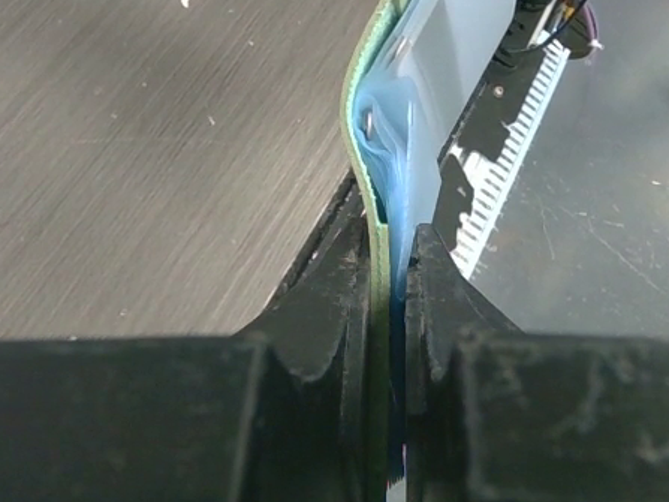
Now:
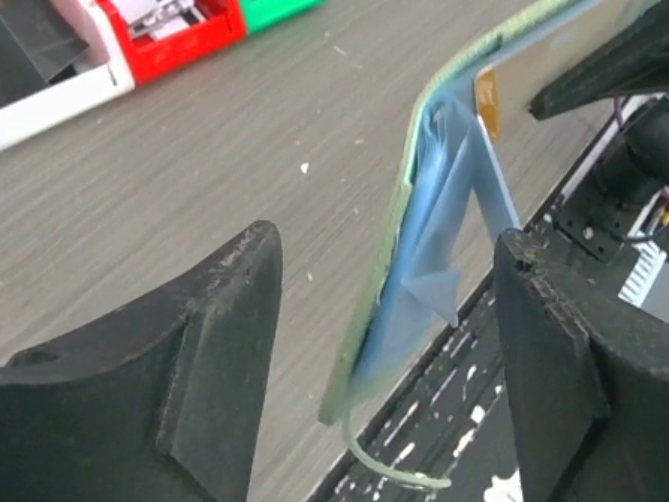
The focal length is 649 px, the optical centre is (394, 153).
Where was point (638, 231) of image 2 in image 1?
[541, 31]
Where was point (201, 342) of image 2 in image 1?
on the gripper
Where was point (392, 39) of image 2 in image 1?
out of view
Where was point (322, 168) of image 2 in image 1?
[205, 0]
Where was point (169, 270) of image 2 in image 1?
[53, 136]
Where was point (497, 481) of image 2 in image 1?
hidden
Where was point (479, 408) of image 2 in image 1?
hidden
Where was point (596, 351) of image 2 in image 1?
on the gripper
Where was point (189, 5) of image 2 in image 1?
out of view
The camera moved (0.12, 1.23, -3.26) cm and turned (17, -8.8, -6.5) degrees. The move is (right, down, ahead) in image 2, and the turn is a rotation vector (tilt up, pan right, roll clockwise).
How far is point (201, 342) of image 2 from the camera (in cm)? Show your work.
Same point in image 1: it moves with the camera, so can't triangulate
Depth ≈ 8.6 cm
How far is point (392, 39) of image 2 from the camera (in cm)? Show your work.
Same point in image 1: out of view, so can't triangulate
Depth ≈ 72.7 cm
